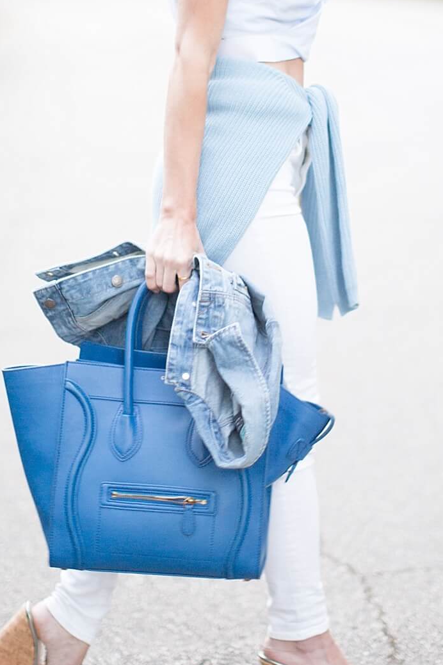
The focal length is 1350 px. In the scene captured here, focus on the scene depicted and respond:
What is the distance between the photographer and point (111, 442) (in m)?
2.49

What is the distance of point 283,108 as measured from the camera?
2558 mm

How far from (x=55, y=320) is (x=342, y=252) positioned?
2.16ft

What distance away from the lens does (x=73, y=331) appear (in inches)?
101

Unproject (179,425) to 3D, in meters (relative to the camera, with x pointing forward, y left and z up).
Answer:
(2.49, 0.08, -0.17)

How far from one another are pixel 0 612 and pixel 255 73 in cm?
162

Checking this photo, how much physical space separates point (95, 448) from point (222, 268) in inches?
15.8

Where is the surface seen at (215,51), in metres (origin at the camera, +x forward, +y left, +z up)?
(2.46, 0.01, 0.52)

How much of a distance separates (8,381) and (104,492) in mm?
273

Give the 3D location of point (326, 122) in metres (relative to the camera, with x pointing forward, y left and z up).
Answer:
(2.67, -0.21, 0.42)

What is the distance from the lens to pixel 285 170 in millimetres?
2615

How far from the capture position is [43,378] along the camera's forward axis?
8.19ft

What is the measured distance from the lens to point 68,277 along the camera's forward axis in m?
2.51

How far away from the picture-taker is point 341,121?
10.6 m

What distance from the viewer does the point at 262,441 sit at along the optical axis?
2432 millimetres

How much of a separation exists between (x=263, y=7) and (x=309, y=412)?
769mm

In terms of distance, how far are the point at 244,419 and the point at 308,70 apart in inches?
414

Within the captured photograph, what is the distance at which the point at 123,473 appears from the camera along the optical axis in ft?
8.19
